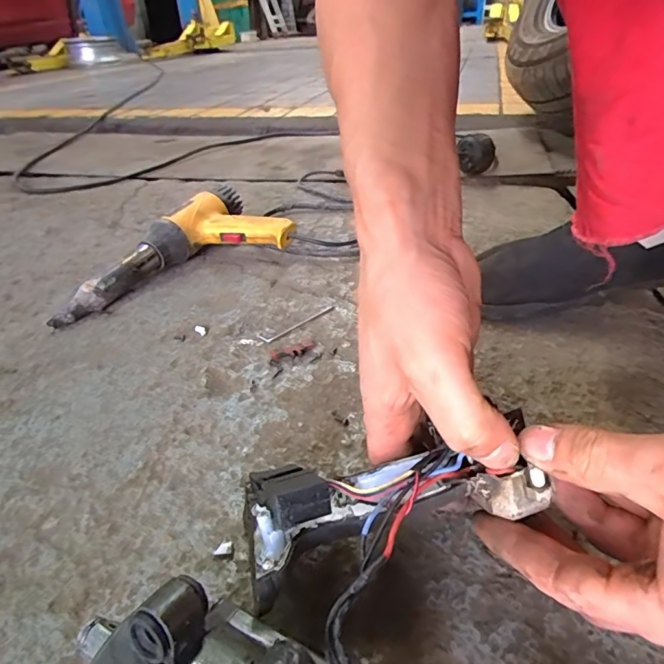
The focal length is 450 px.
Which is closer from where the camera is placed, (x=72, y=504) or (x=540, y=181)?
(x=72, y=504)

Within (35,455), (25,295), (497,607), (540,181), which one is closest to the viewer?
(497,607)

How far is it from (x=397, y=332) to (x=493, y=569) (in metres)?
0.14

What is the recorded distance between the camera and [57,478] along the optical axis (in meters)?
0.31

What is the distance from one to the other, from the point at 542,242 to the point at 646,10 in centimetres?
22.7

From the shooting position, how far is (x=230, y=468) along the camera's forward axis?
1.009 feet

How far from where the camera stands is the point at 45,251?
671mm

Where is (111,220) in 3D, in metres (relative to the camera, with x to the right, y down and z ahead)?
(-0.379, -0.192, 0.779)

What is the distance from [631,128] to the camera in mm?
265

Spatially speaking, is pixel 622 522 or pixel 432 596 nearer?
pixel 622 522

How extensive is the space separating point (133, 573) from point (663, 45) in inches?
16.13

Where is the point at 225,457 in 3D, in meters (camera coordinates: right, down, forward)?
(-0.074, 0.088, 0.317)

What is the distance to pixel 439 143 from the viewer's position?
254 millimetres

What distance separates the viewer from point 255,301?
1.635 ft

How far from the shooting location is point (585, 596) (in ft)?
0.57

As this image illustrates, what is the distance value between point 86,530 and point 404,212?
10.28 inches

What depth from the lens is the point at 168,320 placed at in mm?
476

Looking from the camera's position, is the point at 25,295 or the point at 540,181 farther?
the point at 540,181

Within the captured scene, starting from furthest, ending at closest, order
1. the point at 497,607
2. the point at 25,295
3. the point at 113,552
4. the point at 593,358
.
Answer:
the point at 25,295
the point at 593,358
the point at 113,552
the point at 497,607

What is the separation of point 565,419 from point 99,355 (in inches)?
15.91

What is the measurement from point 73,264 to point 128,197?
12.56 inches

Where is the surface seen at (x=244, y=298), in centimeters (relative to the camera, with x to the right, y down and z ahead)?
(-9.8, -3.7, 50.6)

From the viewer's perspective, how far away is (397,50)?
263 mm
